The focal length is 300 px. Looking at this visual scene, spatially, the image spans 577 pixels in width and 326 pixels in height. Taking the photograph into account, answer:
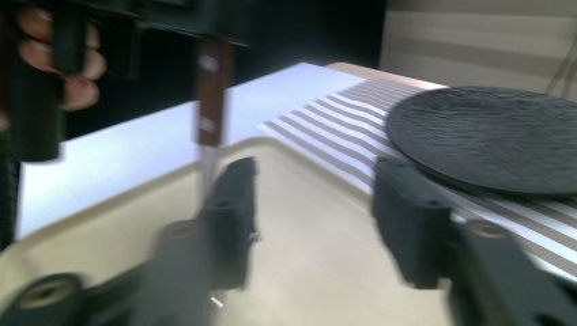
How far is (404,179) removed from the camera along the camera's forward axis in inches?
3.40

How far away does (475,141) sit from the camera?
0.299 m

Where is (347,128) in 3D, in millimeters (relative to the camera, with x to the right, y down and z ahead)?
(75, -44, 368)

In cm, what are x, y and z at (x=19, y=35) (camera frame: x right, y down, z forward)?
(-14.2, -6.8, 15.7)

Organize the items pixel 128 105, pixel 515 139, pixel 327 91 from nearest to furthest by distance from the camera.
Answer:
pixel 515 139 < pixel 327 91 < pixel 128 105

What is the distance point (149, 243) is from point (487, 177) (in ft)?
0.942

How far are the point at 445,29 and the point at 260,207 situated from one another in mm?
1435

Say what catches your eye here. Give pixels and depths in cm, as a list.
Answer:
- fork (210, 102): 13.0 cm

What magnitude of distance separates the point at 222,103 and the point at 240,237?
0.245 feet

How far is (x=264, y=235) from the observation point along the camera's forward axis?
0.772ft

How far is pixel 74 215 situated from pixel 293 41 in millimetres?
834

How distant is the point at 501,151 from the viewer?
28.0 cm

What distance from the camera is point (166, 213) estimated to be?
0.269m

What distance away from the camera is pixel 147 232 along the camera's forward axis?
0.251m

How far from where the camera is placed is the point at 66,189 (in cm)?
31.7

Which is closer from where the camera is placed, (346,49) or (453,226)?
(453,226)

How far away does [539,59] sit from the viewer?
1.127 m

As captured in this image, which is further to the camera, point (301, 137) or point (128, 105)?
point (128, 105)
